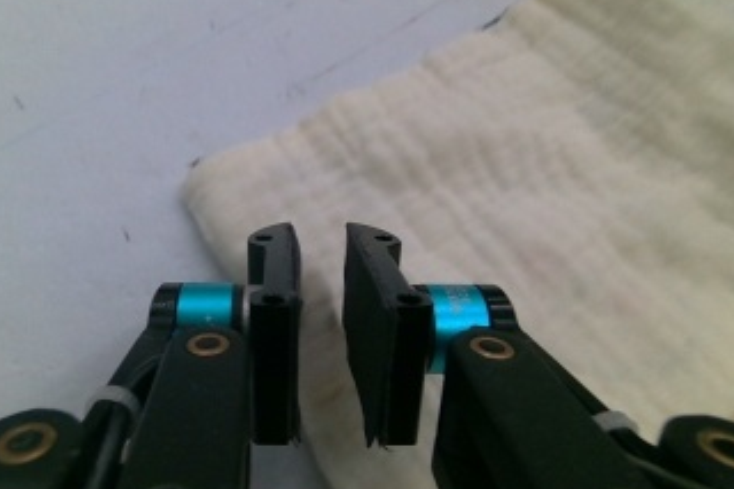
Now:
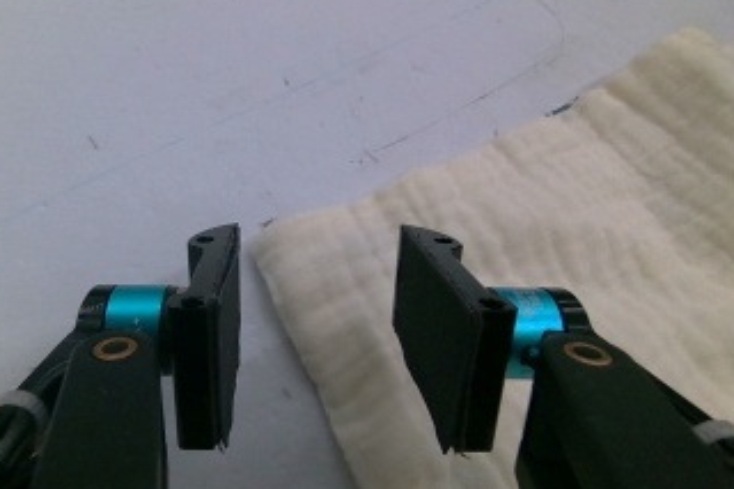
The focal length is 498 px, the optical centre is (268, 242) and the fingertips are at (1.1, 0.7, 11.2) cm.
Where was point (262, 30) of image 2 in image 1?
out of view
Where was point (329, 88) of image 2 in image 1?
[255, 26]
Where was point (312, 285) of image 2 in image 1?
[239, 216]
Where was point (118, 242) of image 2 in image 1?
[48, 195]
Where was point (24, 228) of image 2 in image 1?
out of view
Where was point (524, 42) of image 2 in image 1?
out of view
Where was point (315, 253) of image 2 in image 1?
[241, 186]
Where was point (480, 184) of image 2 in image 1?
[406, 102]
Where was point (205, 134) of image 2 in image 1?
[130, 84]
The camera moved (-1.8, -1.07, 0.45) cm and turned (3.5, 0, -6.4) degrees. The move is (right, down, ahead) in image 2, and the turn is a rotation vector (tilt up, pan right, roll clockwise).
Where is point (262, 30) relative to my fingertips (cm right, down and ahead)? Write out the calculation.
Match in image 1: out of view, so can't triangulate
Depth ≈ 18.2 cm
Right of the camera = (x − centre x) × depth / focal length = (262 − 268) × 18.2 / 498 = -0.2 cm
Down from the camera = (y − centre y) × depth / focal length = (30 − 242) × 18.2 / 498 = -7.7 cm
From the fingertips = (right, down, depth) − fingertips = (-0.2, -7.7, 18.2) − (1.1, 0.7, 11.2) = (-1.3, -8.4, 7.0) cm
Is that point where the fingertips would close? no
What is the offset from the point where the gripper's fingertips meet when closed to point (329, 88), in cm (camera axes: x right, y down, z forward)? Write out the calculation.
Match in image 1: (255, 26)
Lens distortion: small
Corrected for the turn = (255, 26) rotated by (-3.5, 0, 6.4) degrees = (277, 61)
Shift in x = 277 − 329 = -52 px
Pixels from centre = 277 − 268 = 9 px
Depth = (focal length × move right − pixels from centre × move ahead) / shift = (498 × (-1.8) − 9 × 0.45) / (-52) = (-896.4 − 4.05) / (-52) = -900.45 / (-52) = 17.3 cm
Right of the camera = (x − centre x) × depth / focal length = (329 − 268) × 17.3 / 498 = 2.1 cm
Down from the camera = (y − centre y) × depth / focal length = (88 − 242) × 17.3 / 498 = -5.3 cm
From the fingertips = (right, down, depth) − fingertips = (2.1, -5.3, 17.3) − (1.1, 0.7, 11.2) = (1.0, -6.0, 6.1) cm
Is that point where the fingertips would close? no
